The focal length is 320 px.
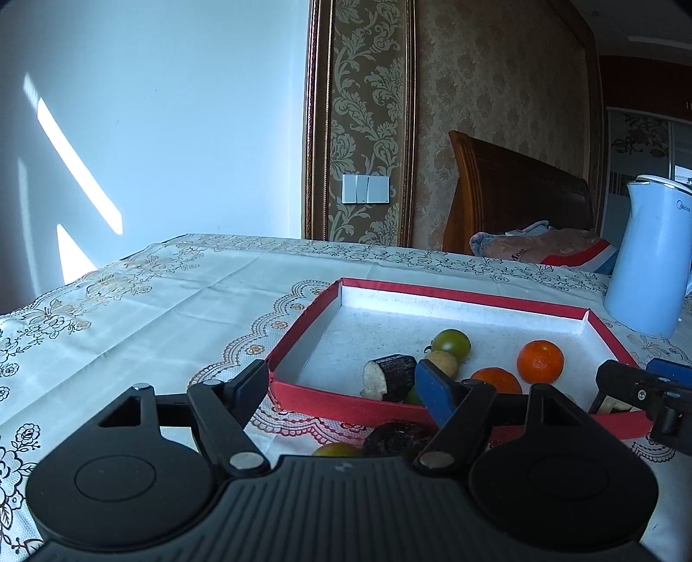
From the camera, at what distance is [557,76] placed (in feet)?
4.91

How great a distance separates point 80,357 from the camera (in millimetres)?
241

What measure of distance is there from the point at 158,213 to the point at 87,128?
1.135 feet

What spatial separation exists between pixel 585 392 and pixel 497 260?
433 mm

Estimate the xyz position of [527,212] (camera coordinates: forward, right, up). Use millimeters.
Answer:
(1397, 922, 376)

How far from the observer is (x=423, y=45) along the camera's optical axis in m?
0.96

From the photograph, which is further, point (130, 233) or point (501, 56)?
point (501, 56)

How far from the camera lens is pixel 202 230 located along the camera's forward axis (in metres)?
0.86

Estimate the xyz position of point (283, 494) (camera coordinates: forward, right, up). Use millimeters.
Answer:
(48, -10, -36)

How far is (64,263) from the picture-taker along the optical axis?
2.169 ft

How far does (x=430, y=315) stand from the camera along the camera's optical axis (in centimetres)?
35.9

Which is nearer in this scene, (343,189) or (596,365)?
(596,365)

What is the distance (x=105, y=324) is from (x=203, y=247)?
0.32 metres

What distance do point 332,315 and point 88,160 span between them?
2.664ft

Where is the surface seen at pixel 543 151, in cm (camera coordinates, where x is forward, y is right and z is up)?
(158.2, 124.3, 84.1)

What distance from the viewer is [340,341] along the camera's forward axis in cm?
31.0

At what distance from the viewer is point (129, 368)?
0.24 meters

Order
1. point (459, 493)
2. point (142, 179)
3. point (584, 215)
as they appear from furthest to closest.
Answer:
point (584, 215) → point (142, 179) → point (459, 493)

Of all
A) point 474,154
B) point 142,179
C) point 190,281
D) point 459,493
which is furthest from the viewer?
point 474,154

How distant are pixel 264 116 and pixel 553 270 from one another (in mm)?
832

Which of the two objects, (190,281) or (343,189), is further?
(343,189)

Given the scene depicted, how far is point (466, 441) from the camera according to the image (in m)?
0.07

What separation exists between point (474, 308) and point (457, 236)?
3.144ft
